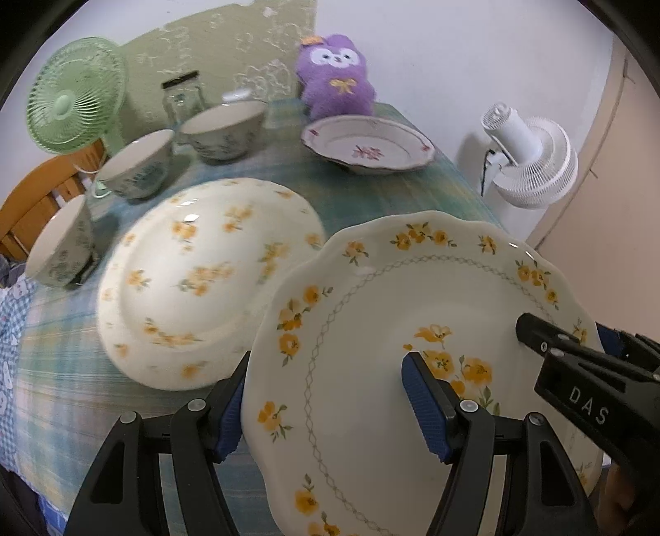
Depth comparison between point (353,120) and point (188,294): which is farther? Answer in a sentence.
Of point (353,120) and point (188,294), the more distant from the viewpoint is point (353,120).
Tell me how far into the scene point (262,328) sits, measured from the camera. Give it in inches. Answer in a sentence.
Point (262,328) sits 3.9 in from the camera.
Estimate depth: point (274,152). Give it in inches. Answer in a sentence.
The distance from the camera to point (274,152) is 12.5 in.
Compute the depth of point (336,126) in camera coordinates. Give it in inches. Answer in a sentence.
The camera sees point (336,126) at a depth of 12.7 in.
